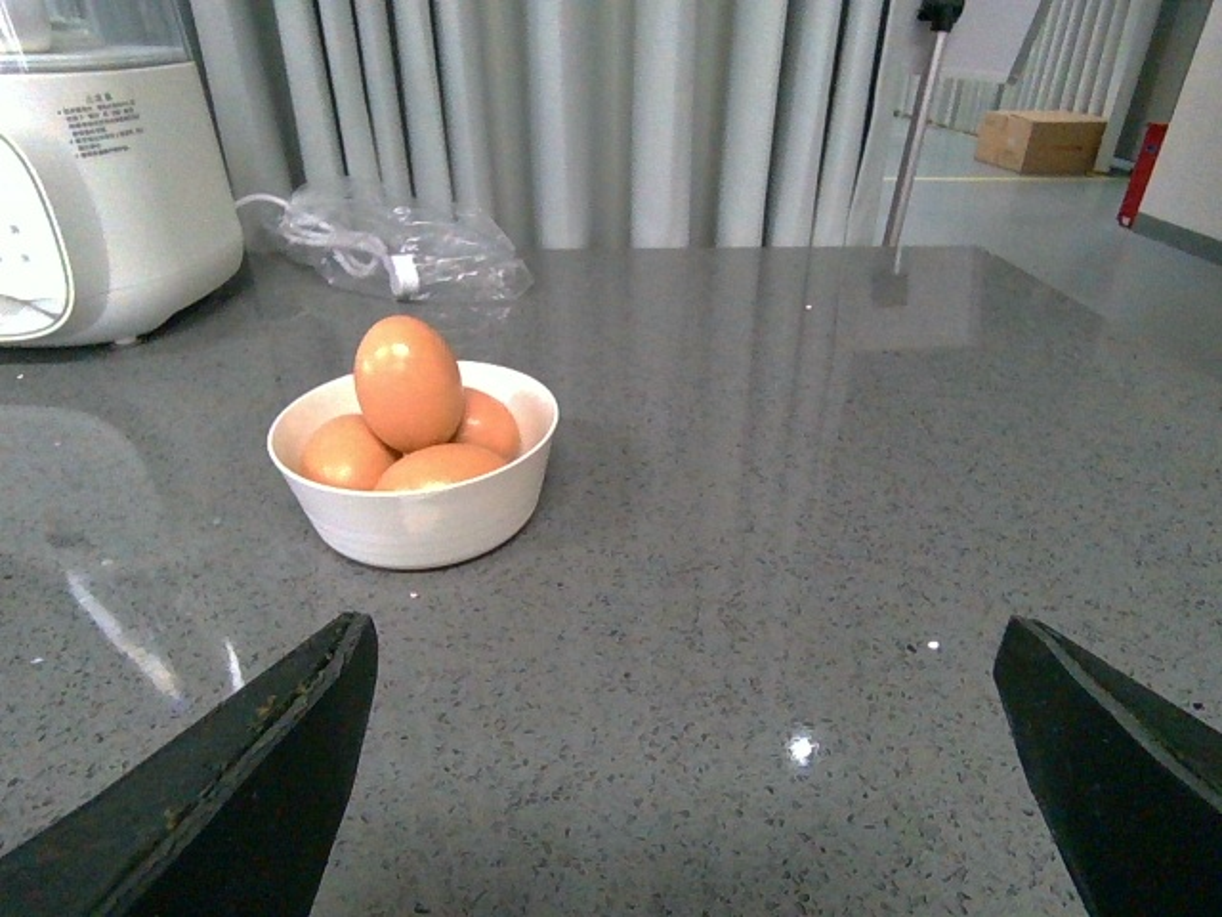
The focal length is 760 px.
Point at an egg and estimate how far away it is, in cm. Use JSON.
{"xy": [405, 371], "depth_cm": 30.1}
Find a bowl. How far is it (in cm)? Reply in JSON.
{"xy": [396, 530], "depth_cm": 28.8}
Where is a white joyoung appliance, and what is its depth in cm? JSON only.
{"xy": [121, 230], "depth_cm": 47.2}
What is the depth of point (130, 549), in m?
0.326
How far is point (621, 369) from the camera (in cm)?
49.1
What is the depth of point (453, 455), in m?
0.305
